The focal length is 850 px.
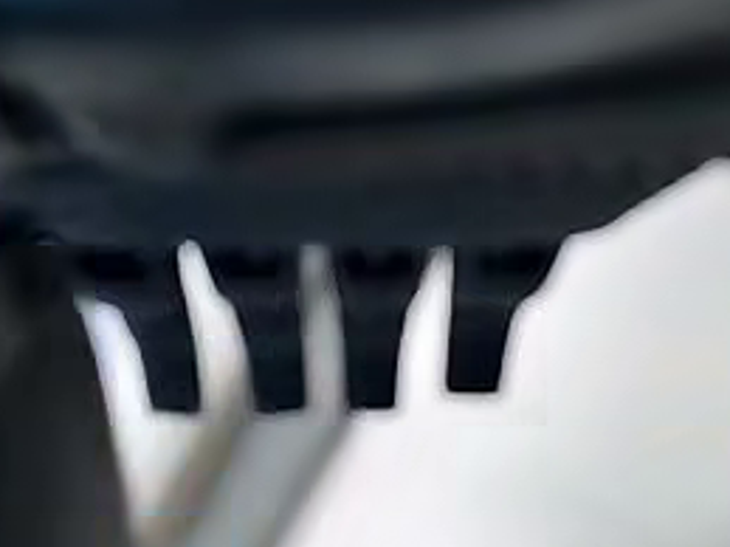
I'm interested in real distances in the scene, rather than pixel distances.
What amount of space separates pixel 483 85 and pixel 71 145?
0.03 m

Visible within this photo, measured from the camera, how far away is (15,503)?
6.1cm

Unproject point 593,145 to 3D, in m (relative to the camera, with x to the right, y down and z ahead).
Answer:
(0.015, -0.008, 0.060)

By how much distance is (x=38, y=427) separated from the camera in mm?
64

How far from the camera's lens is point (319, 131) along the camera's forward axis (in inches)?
2.21

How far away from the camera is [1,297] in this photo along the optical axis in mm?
62

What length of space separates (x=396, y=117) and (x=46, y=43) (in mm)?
21

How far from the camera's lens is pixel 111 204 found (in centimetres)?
6.2

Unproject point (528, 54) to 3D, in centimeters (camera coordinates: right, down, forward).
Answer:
(0.9, -1.2, 5.2)

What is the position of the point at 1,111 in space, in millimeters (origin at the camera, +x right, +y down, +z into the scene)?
(-22, -10, 54)

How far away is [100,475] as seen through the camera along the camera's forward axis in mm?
73

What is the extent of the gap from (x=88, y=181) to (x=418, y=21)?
0.03 metres

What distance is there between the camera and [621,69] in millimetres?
54

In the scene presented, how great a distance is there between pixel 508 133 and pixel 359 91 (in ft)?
0.04

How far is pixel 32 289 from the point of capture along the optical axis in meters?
0.07

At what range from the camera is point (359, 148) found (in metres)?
0.06
